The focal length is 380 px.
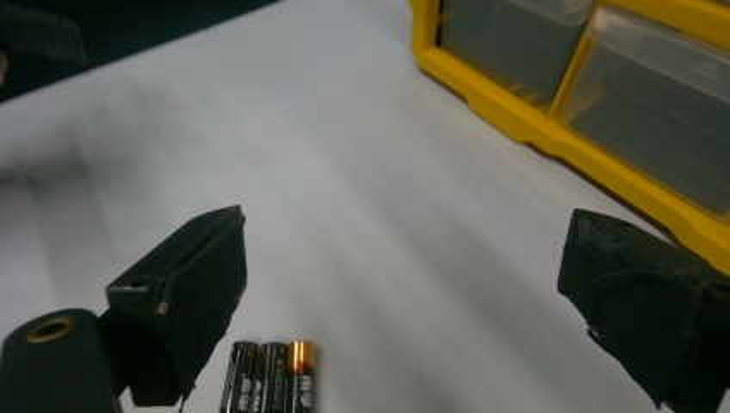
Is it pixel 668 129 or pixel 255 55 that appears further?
pixel 255 55

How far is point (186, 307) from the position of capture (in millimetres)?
67

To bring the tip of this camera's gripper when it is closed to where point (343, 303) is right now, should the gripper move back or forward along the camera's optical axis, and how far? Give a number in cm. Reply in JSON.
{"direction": "forward", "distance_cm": 10.6}

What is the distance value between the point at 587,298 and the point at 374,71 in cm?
30.7

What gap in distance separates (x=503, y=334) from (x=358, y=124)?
0.190 meters

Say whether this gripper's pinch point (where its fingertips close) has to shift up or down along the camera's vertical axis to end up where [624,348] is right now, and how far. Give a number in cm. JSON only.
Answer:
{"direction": "down", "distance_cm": 2.2}

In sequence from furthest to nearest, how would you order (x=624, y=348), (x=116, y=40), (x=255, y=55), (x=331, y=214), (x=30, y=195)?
(x=116, y=40)
(x=255, y=55)
(x=30, y=195)
(x=331, y=214)
(x=624, y=348)

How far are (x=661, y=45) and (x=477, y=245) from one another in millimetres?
139

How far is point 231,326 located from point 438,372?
0.117m

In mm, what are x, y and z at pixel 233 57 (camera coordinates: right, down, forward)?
(-132, -149, 374)

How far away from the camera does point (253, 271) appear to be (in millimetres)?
234

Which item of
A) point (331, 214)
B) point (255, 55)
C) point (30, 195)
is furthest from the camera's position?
point (255, 55)

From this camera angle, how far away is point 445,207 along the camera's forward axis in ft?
0.840

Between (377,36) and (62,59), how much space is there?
0.265 metres

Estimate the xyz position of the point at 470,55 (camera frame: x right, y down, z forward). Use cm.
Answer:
(8.4, -11.8, 29.4)

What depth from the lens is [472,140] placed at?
11.48 inches

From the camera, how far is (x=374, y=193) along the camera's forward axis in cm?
26.5

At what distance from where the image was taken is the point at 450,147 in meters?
0.289

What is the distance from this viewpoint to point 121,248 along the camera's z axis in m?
0.248

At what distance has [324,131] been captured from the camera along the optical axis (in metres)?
0.305

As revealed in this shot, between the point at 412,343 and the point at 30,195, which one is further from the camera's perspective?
the point at 30,195

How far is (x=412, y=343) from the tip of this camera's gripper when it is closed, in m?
0.115

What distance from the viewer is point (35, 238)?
256 millimetres

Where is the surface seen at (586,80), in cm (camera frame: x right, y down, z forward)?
(13.5, -7.7, 22.6)

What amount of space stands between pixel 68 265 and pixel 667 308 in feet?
0.996

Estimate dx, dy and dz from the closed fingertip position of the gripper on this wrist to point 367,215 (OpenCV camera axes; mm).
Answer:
(-7, 0, 142)

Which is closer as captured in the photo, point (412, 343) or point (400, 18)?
point (412, 343)
